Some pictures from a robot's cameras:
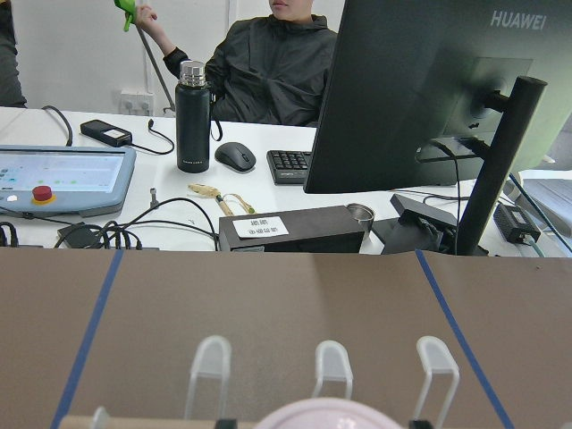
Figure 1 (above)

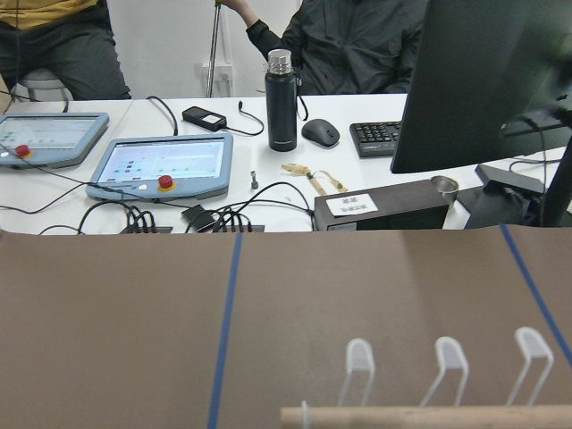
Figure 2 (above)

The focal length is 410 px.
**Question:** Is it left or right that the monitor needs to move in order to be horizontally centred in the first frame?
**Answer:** left

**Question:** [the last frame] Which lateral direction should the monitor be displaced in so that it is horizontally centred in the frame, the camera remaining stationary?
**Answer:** left

